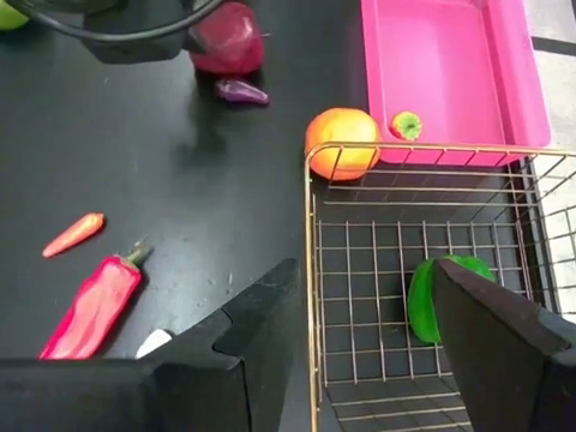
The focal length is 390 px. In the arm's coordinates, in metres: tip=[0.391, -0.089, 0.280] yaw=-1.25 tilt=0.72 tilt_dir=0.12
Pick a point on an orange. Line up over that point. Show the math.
Orange: pixel (345, 125)
Spot straight below the gripper: (298, 331)
Gap right in the image ≈ 0.030 m
Gap up in the image ≈ 0.180 m
Image right, in the arm's axes = (cos(yaw), sin(yaw)) = (cos(-1.25), sin(-1.25)) = (0.315, -0.949)
Image up, in the arm's axes = (-sin(yaw), cos(yaw)) = (0.949, 0.315)
Move = gap right × image right + gap up × image up = 0.030 × (0.315, -0.949) + 0.180 × (0.949, 0.315) = (0.180, 0.028) m
Target = tip + move = (0.391, -0.089) + (0.180, 0.028) = (0.571, -0.061) m
Length of the move = √(0.180² + 0.028²) = 0.182 m
Lined up already (within 0.02 m)? 0.182 ≥ 0.02, so no
